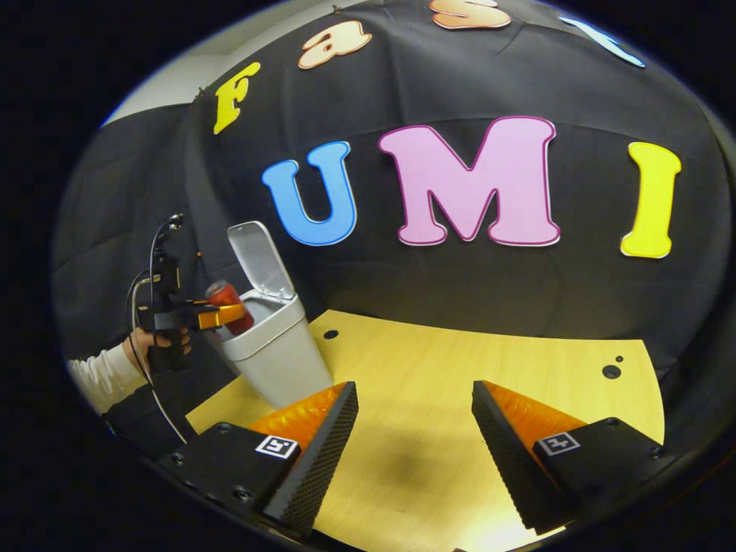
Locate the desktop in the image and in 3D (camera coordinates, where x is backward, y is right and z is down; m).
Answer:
(448, 368), at (-0.558, 0.197, 0.267)

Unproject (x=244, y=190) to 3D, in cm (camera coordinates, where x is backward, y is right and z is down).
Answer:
(-79.9, -47.9, -36.4)

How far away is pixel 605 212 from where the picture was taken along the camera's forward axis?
12.07 inches

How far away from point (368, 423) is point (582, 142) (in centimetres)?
81.9

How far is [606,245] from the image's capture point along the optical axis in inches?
13.17

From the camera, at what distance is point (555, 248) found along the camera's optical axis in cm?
40.9

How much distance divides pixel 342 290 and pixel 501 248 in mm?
543

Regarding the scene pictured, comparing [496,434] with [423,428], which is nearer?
[496,434]

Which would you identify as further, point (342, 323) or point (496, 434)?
point (342, 323)

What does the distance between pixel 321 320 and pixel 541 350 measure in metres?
0.774

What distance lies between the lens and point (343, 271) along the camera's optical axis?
0.780 meters

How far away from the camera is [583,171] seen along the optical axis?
0.298 meters

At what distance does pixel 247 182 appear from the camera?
2.526ft

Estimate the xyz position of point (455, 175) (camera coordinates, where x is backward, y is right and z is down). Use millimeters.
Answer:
(-452, 174, -240)

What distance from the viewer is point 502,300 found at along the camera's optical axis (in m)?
0.550

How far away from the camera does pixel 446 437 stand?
1.214 feet

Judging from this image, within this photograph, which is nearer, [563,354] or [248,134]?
[563,354]

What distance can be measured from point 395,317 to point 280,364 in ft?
1.420
